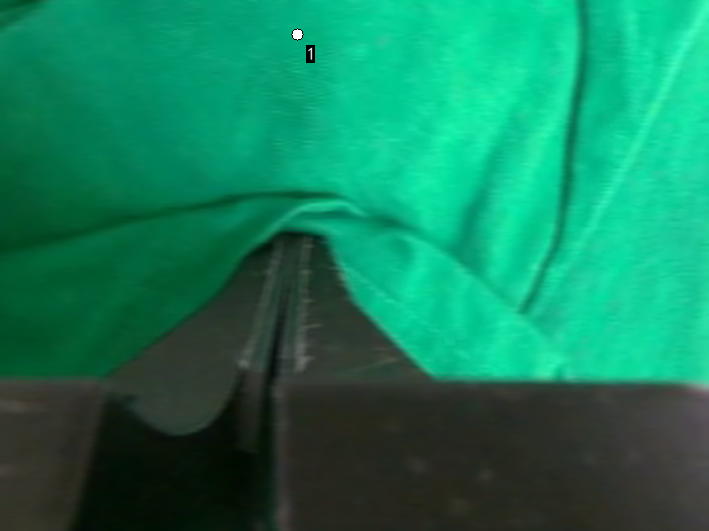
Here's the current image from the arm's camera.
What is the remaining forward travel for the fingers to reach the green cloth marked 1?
2.1 centimetres.
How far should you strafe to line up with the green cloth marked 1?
0.1 centimetres to the right.
